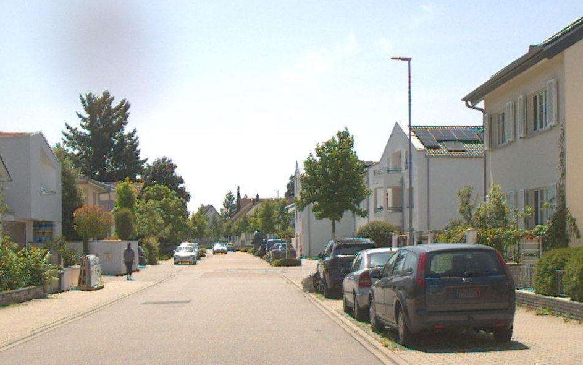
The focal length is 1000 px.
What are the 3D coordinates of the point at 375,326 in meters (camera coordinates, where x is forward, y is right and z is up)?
(17.97, 1.52, -2.48)

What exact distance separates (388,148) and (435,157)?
25.7 feet

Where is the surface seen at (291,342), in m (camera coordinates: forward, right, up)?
(16.81, 0.00, -2.58)

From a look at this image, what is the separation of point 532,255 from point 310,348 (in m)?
10.4

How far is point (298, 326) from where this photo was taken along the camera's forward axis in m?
20.5

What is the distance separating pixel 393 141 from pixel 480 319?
6421 centimetres

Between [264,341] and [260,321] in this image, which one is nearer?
[264,341]

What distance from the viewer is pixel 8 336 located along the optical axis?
731 inches

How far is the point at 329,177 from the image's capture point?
3484cm

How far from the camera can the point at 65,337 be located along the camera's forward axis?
726 inches

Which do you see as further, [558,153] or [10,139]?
[10,139]

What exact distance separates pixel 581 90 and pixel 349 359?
17157 mm

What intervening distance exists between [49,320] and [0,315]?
166 centimetres

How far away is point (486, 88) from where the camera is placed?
34311mm

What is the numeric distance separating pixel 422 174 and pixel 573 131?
43.2 m

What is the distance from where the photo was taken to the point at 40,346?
1668cm

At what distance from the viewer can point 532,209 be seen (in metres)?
32.4

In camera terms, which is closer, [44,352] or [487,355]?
[487,355]

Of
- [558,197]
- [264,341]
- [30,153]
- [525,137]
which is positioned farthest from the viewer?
[30,153]

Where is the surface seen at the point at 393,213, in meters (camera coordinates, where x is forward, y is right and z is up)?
(79.08, 8.08, -2.34)

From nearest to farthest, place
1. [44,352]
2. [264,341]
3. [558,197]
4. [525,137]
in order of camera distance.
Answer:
[44,352] < [264,341] < [558,197] < [525,137]

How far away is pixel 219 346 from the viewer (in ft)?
52.6

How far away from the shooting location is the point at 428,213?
7198cm
